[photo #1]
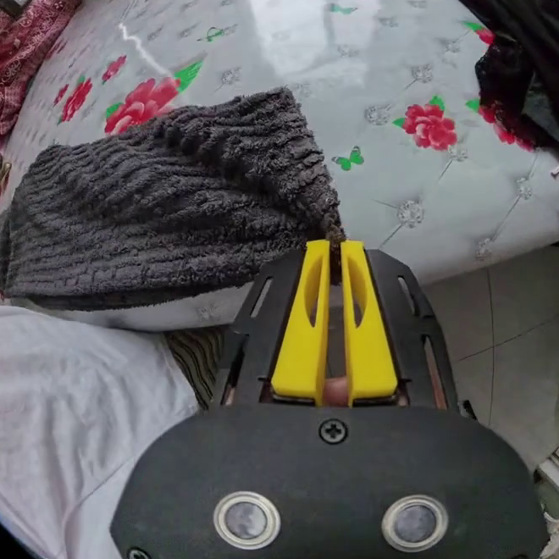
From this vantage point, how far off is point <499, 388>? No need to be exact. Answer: 81 centimetres
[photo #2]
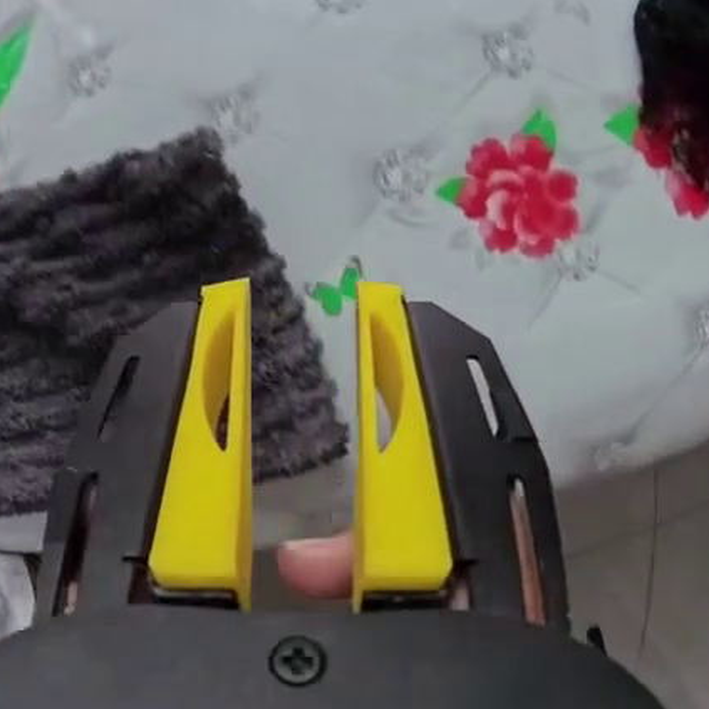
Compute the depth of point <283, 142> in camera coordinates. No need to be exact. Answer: 26 centimetres
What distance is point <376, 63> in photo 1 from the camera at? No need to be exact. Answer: 22 centimetres
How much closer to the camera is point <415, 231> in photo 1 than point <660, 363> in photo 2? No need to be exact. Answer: 4 centimetres
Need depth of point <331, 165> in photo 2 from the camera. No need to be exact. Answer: 26 centimetres
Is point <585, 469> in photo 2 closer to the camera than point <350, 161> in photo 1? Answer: No
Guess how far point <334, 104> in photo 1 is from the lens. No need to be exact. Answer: 24 centimetres
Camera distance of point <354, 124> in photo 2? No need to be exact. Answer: 25 centimetres
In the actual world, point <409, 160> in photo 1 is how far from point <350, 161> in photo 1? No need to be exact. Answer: 7 centimetres
